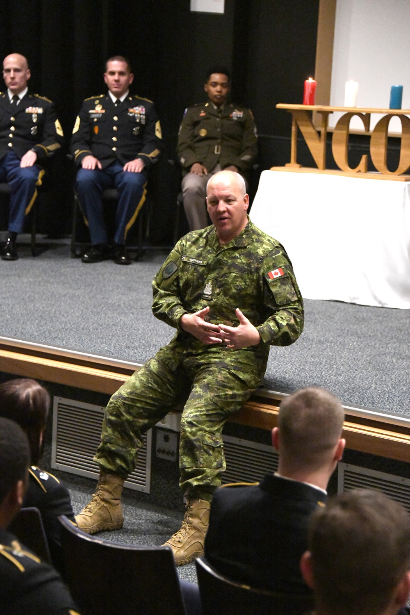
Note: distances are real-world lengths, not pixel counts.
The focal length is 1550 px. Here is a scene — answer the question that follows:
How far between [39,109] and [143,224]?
1.28 m

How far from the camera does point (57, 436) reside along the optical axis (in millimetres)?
5613

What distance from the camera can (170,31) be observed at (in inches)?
418

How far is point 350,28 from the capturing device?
31.2ft

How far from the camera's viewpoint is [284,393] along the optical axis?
15.6 feet

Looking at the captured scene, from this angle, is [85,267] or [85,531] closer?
[85,531]

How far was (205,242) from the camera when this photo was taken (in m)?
4.93

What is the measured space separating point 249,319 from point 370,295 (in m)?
2.92

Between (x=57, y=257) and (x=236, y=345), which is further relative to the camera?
(x=57, y=257)

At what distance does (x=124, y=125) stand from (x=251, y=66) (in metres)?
1.15

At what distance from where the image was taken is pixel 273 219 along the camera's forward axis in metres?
8.20

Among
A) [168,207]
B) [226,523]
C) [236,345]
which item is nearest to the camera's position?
[226,523]

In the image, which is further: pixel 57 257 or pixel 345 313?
pixel 57 257

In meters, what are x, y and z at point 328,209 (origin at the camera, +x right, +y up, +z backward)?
(0.63, 0.49, -7.83)

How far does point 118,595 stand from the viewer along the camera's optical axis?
2.83 metres

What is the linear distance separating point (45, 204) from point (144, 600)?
8293 millimetres

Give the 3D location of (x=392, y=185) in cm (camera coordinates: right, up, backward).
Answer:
(91, 59, -754)

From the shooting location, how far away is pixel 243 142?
9.63 meters

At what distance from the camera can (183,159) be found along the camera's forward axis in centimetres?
950

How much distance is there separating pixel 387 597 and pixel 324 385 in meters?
3.14

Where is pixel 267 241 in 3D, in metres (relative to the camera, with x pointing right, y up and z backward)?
(0.19, 0.21, -4.80)

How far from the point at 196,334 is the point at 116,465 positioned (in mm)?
500

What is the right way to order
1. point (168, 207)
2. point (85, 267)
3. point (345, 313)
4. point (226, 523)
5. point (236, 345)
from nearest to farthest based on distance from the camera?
point (226, 523)
point (236, 345)
point (345, 313)
point (85, 267)
point (168, 207)
